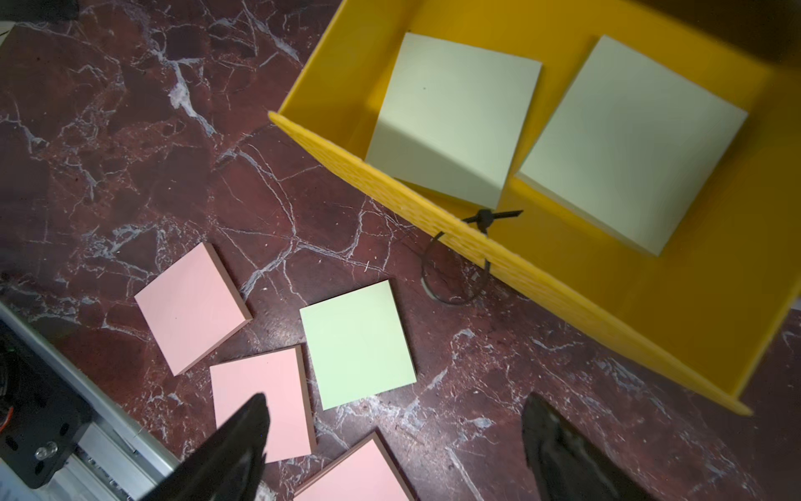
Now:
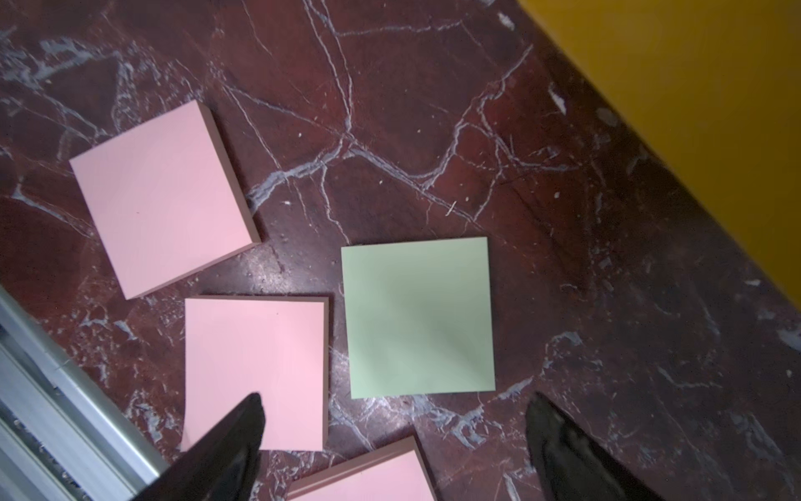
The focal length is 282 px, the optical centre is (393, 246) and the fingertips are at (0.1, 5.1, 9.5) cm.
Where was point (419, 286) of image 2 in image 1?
[354, 322]
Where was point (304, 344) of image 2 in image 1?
[288, 380]
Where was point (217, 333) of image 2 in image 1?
[232, 387]
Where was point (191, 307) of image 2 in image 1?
[214, 372]
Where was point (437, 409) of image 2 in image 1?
[387, 407]
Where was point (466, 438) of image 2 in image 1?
[412, 424]
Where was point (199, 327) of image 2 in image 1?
[220, 384]
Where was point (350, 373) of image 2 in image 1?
[320, 392]
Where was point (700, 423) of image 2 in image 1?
[576, 374]
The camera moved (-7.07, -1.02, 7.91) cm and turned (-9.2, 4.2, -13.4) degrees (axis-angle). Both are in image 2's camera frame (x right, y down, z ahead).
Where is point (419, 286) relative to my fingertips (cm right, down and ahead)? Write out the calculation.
In image 1: (354, 322)
Lens distortion: small
Without the rotation = (354, 322) rotated by (9.2, -4.2, 13.4) degrees = (323, 263)
Parallax in x = 323 − 419 = -96 px
Pixels from centre = 323 − 393 = -70 px
Depth = (focal length × move right − pixels from centre × move ahead) ÷ parallax = (282 × (-7.07) − (-70) × 7.91) ÷ (-96) = (-1993.74 − (-553.7)) ÷ (-96) = -1440.04 ÷ (-96) = 15.0 cm
Right of the camera = (x − centre x) × depth ÷ focal length = (419 − 393) × 15.0 ÷ 282 = 1.4 cm
Down from the camera = (y − centre y) × depth ÷ focal length = (286 − 246) × 15.0 ÷ 282 = 2.1 cm
From the fingertips = (right, down, depth) − fingertips = (1.4, 2.1, 15.0) − (0.1, 5.1, 9.5) = (1.3, -3.0, 5.5) cm
Between the fingers? no
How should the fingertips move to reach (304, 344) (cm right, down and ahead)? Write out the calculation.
In image 1: (288, 380)
Lens distortion: small
Without the rotation = (288, 380) rotated by (9.2, -4.2, 13.4) degrees = (248, 303)
Parallax in x = 248 − 304 = -56 px
Pixels from centre = 248 − 393 = -145 px
Depth = (focal length × move right − pixels from centre × move ahead) ÷ parallax = (282 × (-7.07) − (-145) × 7.91) ÷ (-56) = (-1993.74 − (-1146.95)) ÷ (-56) = -846.79 ÷ (-56) = 15.1 cm
Right of the camera ≈ -4.7 cm
Down from the camera ≈ 4.9 cm
From the fingertips = (right, down, depth) − fingertips = (-4.7, 4.9, 15.1) − (0.1, 5.1, 9.5) = (-4.8, -0.2, 5.6) cm
Between the fingers? no
